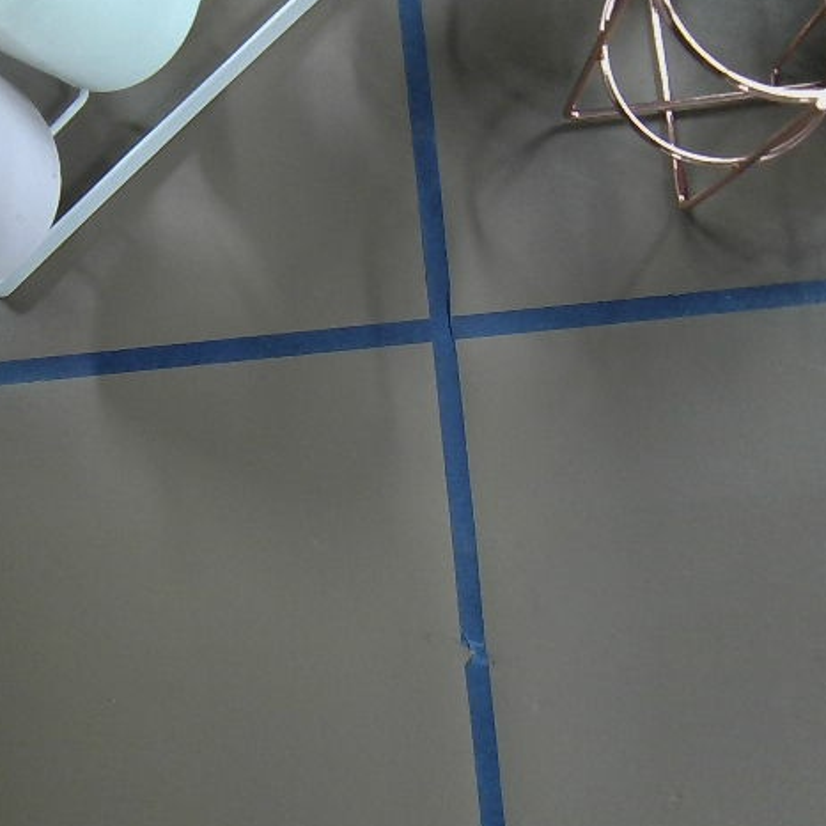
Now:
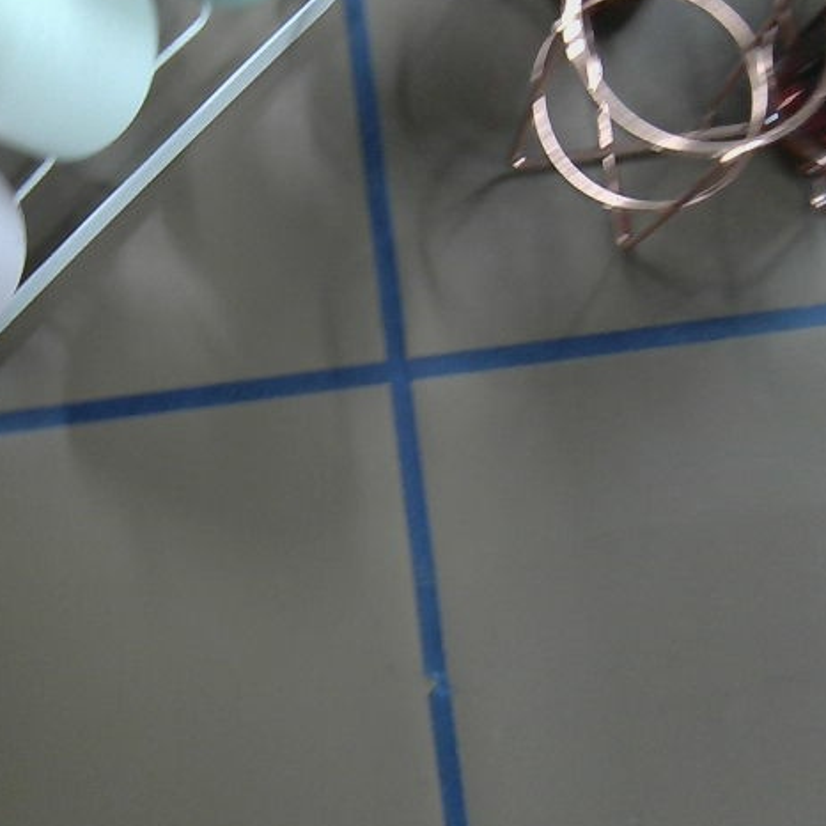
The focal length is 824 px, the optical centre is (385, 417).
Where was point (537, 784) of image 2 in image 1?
[570, 759]
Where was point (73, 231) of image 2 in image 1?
[106, 173]
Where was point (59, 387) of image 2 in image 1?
[88, 336]
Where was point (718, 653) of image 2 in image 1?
[762, 633]
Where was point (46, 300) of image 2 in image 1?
[76, 243]
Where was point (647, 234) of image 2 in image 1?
[709, 195]
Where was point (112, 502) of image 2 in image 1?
[141, 456]
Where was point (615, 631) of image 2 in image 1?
[657, 607]
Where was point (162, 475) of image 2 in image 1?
[192, 431]
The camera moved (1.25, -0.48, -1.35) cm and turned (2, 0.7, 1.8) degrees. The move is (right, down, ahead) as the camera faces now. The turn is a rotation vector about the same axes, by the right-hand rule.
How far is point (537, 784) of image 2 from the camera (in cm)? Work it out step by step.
Match in image 1: (570, 759)
Lens distortion: small
Without the rotation = (570, 759) rotated by (-2, -0.7, -1.8) degrees = (573, 786)
Parallax in x = 573 − 537 = 36 px
Pixels from centre = 573 − 385 = 188 px
Depth = (focal length × move right − pixels from centre × move ahead) / parallax = (824 × 1.25 − 188 × (-1.35)) / 36 = (1030 − (-253.8)) / 36 = 1283.8 / 36 = 35.7 cm
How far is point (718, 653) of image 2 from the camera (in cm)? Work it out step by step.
Match in image 1: (762, 633)
Lens distortion: small
Without the rotation = (762, 633) rotated by (-2, -0.7, -1.8) degrees = (760, 651)
Parallax in x = 760 − 718 = 42 px
Pixels from centre = 760 − 385 = 375 px
Depth = (focal length × move right − pixels from centre × move ahead) / parallax = (824 × 1.25 − 375 × (-1.35)) / 42 = (1030 − (-506.25)) / 42 = 1536.25 / 42 = 36.6 cm
